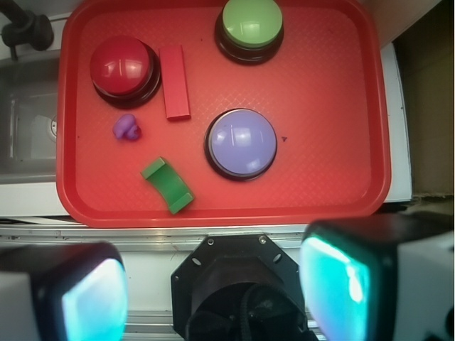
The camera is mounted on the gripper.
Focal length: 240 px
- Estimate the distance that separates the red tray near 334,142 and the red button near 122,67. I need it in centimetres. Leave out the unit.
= 27
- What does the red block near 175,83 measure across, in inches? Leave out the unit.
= 1
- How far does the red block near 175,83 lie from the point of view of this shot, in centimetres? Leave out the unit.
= 28
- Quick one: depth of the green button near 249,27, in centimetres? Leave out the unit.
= 27
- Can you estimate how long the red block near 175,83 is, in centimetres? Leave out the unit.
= 9
